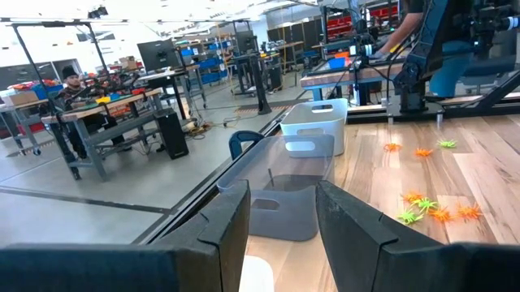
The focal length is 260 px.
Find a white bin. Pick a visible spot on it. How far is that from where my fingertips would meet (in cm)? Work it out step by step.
Where the fingertips would meet: pixel (286, 194), depth ≈ 11.0 cm
White bin: pixel (314, 114), depth ≈ 71.5 cm
Forward = object depth − fingertip depth = 71.5 − 11.0 = 60.5 cm
Right of the fingertips ≈ 13.4 cm
Down from the fingertips ≈ -11.1 cm
Total distance = √(forward² + right² + down²) = √(60.5² + 13.4² + (-11.1)²) = 63.0 cm
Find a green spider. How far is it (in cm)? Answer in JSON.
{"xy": [447, 144], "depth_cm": 50.8}
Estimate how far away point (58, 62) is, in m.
3.497
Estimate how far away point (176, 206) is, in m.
2.261
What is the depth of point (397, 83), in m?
0.656
